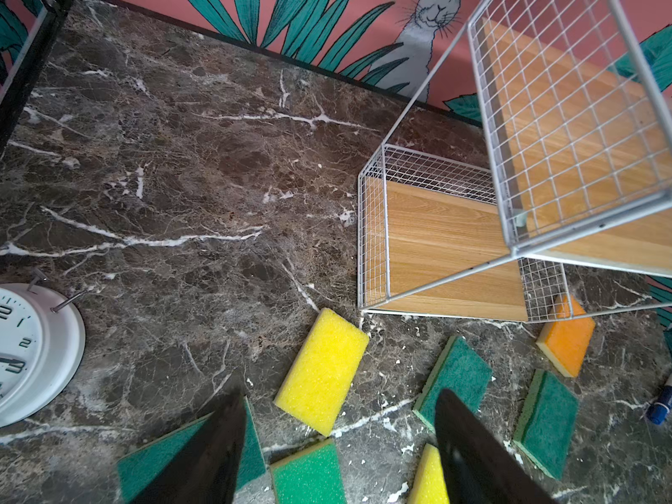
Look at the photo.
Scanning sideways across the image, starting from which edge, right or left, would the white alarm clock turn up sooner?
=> left
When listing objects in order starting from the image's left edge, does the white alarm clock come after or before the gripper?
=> before
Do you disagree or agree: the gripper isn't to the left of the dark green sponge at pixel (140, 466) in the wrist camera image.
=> agree
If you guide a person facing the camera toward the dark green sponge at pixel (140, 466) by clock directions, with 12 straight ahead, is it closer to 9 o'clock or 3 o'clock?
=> 3 o'clock
